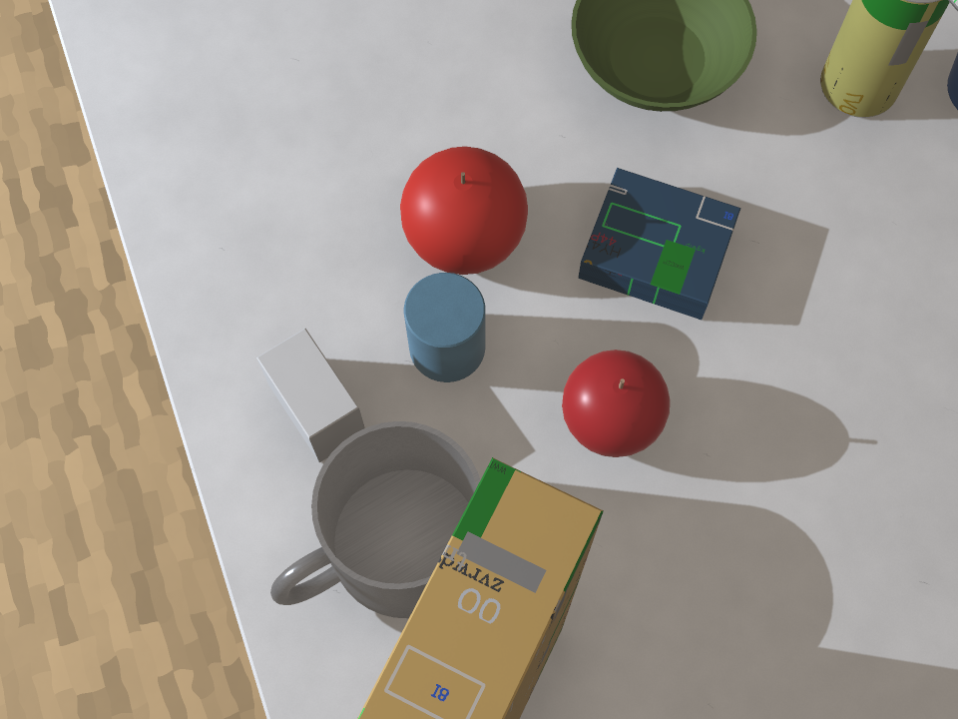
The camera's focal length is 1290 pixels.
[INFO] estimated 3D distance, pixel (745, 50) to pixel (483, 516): 484 millimeters
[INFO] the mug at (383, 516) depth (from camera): 769 millimeters
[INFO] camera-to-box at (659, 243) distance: 807 millimeters
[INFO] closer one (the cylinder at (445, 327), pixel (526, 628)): pixel (526, 628)
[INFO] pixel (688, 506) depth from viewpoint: 775 millimeters
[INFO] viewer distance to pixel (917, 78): 881 millimeters
